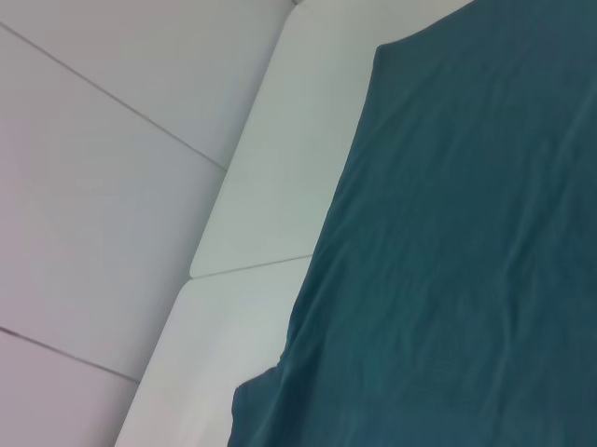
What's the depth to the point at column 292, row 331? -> Roughly 57.5 cm.
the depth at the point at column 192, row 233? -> Roughly 90.9 cm.
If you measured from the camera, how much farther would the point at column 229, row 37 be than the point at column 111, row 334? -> Roughly 15.5 cm.
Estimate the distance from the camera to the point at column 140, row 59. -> Roughly 88.1 cm.
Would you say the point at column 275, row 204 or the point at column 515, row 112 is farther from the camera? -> The point at column 275, row 204.
